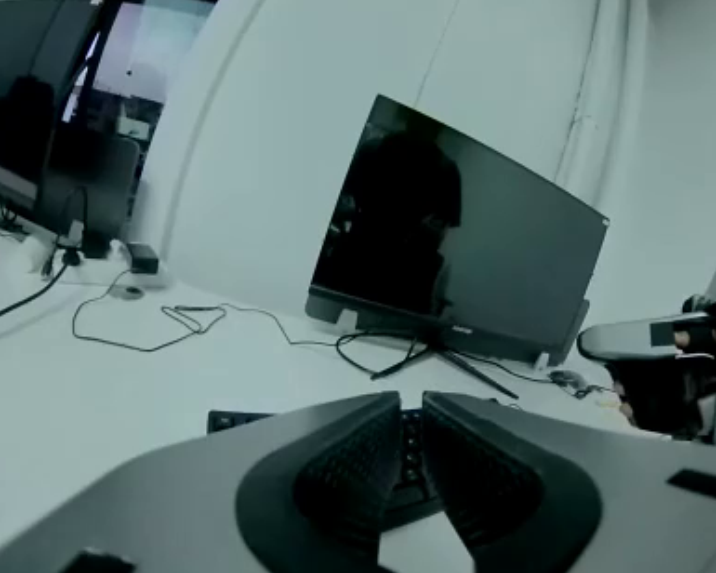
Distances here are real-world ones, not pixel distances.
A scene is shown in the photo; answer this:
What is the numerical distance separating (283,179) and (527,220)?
1.827ft

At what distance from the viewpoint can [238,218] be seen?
65.1cm

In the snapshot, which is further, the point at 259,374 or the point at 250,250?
the point at 250,250

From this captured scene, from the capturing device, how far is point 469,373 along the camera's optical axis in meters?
0.60

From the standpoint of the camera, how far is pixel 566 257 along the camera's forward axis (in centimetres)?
53.0

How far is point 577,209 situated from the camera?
0.50 metres

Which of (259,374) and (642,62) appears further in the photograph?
(642,62)

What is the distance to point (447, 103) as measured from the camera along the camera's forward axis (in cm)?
62.6

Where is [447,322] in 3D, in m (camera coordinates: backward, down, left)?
(-0.542, 0.075, -0.175)

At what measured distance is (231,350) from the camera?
1.463 feet

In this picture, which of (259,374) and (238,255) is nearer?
(259,374)

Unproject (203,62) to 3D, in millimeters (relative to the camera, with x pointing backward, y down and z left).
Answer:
(-517, -505, 389)

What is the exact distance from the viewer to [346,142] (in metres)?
0.63

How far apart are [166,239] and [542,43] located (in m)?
1.25

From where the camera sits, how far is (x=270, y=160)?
0.62 metres

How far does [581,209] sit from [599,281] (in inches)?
18.78

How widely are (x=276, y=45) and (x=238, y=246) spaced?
19.66 inches

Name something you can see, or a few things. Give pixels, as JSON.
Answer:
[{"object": "keyboard", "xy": [238, 421]}]
